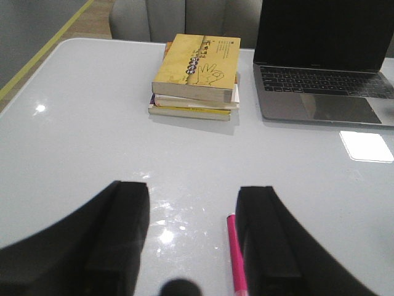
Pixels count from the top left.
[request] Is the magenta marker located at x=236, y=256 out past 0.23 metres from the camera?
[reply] Yep.
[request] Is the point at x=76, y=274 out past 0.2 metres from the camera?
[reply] Nope.
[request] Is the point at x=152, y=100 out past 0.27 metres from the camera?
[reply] Yep.
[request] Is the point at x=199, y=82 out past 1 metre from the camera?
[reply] Nope.
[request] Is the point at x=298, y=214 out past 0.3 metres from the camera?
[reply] Yep.
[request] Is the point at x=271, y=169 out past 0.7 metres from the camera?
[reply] Nope.
